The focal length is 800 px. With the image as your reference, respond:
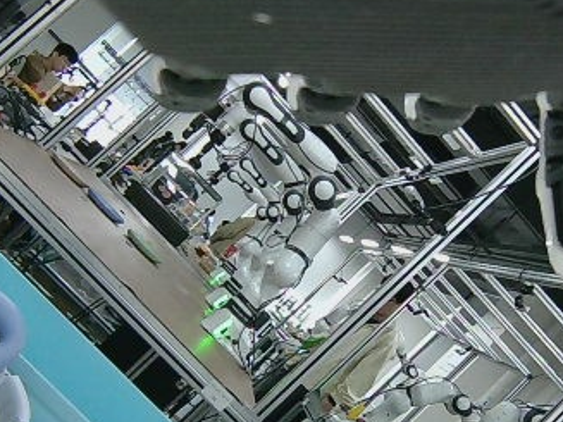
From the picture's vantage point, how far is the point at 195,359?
2.252 metres

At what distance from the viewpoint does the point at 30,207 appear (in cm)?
217.8

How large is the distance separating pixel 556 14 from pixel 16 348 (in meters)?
0.635

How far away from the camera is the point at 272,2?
0.091m

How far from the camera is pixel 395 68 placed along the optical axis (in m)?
0.099

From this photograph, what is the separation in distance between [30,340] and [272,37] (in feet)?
2.830

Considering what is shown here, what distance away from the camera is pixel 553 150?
0.577 ft

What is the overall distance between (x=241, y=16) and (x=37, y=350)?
85.5 centimetres

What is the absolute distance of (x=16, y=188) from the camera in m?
2.167

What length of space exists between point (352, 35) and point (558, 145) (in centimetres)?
9.7

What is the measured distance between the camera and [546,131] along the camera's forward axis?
178 millimetres

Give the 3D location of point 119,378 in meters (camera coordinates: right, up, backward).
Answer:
(-0.183, -0.190, -0.914)

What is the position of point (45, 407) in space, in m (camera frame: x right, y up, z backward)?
(-0.201, -0.169, -0.693)

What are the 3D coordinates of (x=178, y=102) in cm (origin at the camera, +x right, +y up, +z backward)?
(-1.9, 2.0, -15.5)

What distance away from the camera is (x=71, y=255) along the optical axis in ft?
7.225

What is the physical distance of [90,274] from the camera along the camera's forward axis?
7.233ft
